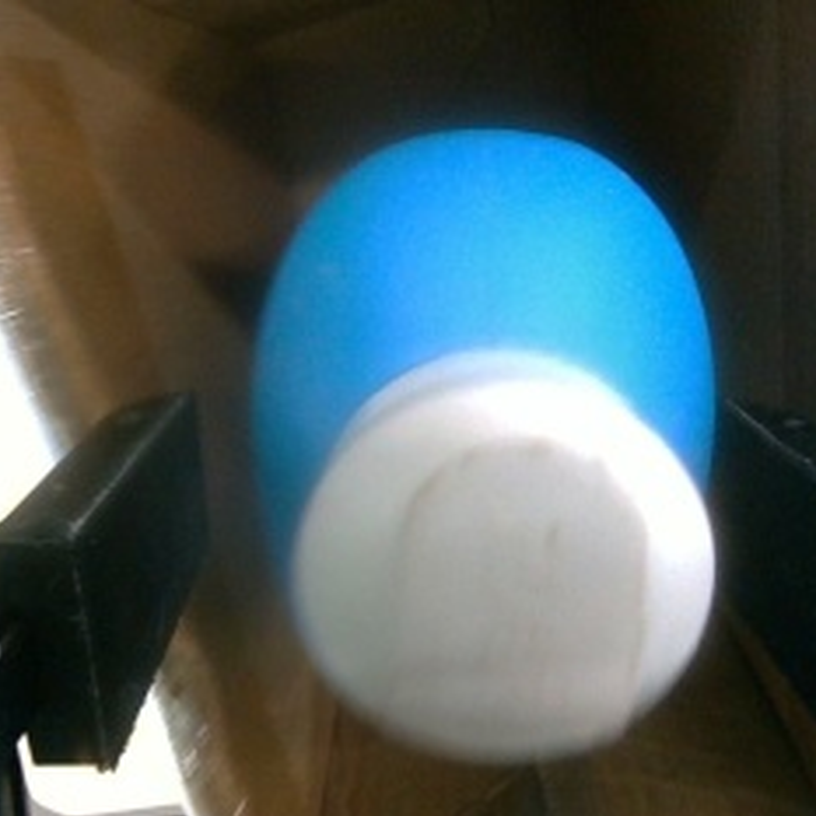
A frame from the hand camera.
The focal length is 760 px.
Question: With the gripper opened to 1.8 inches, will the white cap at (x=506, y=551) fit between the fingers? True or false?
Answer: true

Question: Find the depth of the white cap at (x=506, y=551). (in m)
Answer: 0.058 meters

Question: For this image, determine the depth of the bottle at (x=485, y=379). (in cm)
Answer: 6.1 centimeters

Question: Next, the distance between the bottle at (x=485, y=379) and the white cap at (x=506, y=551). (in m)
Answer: 0.014 meters

